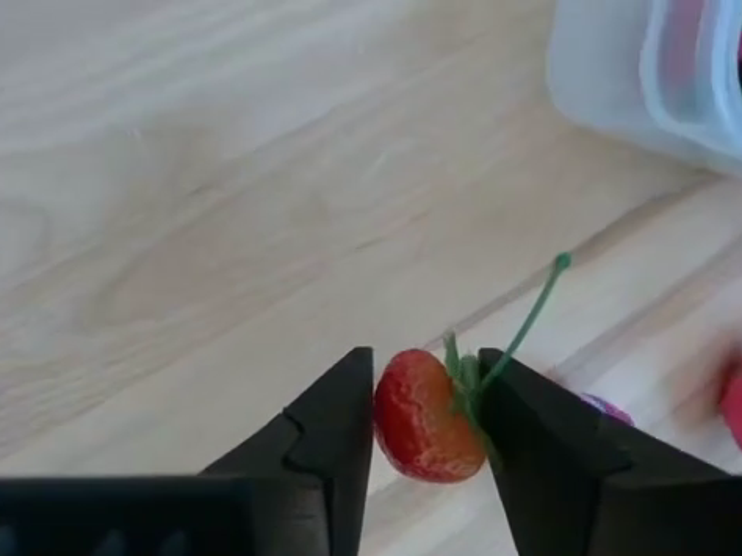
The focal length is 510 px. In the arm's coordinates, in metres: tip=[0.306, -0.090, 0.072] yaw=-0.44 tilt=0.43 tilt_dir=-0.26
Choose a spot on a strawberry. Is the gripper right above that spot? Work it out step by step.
Strawberry: pixel (434, 444)
Going straight down, the gripper lands at: (431, 374)
Gap right in the picture ≈ -0.009 m
Gap up in the picture ≈ -0.005 m
Picture right, in the arm's axes = (cos(yaw), sin(yaw)) = (cos(-0.44), sin(-0.44)) = (0.905, -0.426)
Picture up, in the arm's axes = (-sin(yaw), cos(yaw)) = (0.426, 0.905)
Move = gap right × picture right + gap up × picture up = -0.009 × (0.905, -0.426) + (-0.005) × (0.426, 0.905) = (-0.010, -0.001) m
Target = tip + move = (0.306, -0.090) + (-0.010, -0.001) = (0.296, -0.091) m
Length of the move = √((-0.010)² + (-0.001)²) = 0.010 m
Lined up (within 0.02 m)? 0.010 < 0.02, so yes
